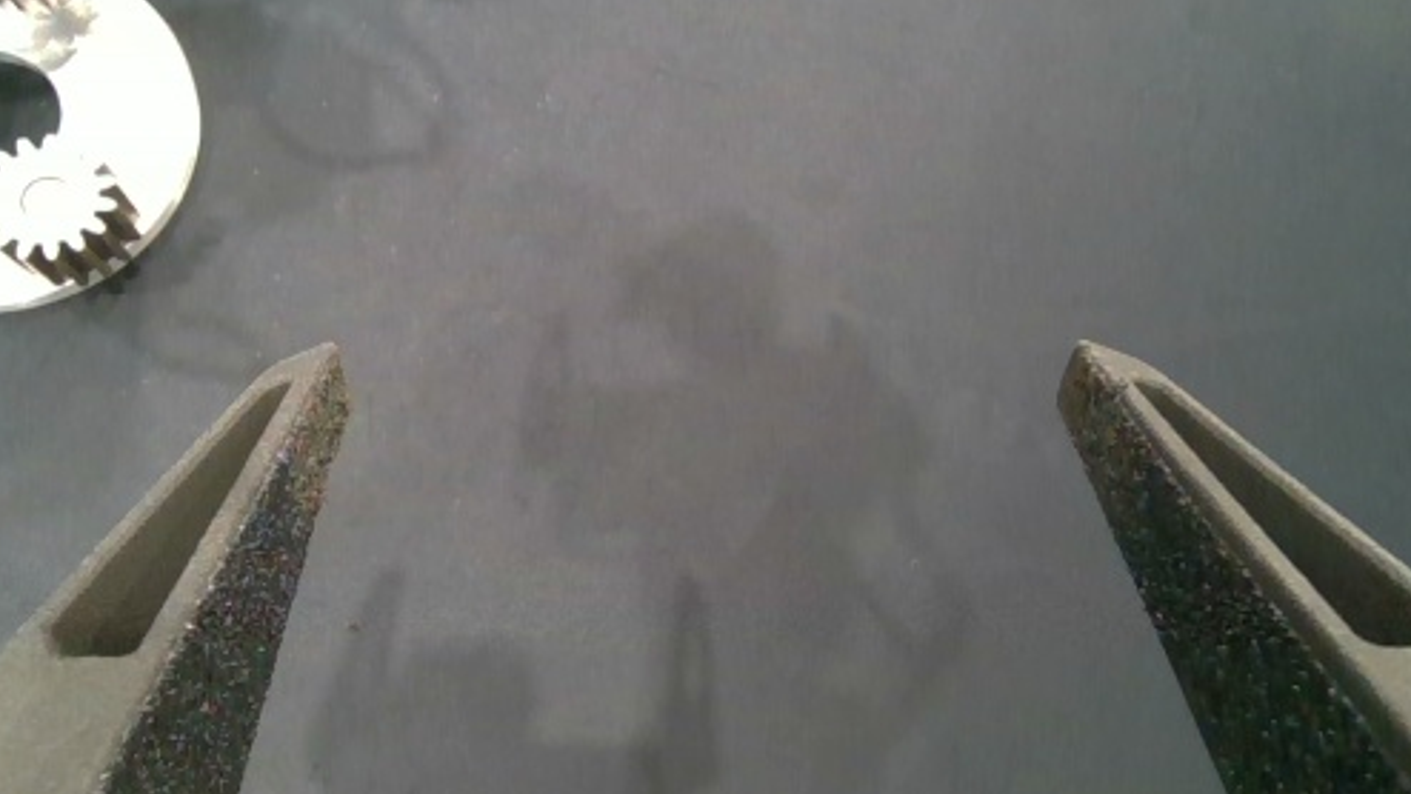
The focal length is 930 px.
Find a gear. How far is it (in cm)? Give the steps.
Location: (64, 227)
Opposite edges: (17, 153), (101, 279)
Size in pixels = √((101 - 17)² + (279 - 153)²) = 151 px
True size ≈ 4.9 cm
Distance from the camera = focal length × true size / size in pixels = 930 × 4.9 / 151 = 30.2 cm
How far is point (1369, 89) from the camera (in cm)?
42.8
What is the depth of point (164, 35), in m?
0.333
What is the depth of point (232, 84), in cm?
34.1
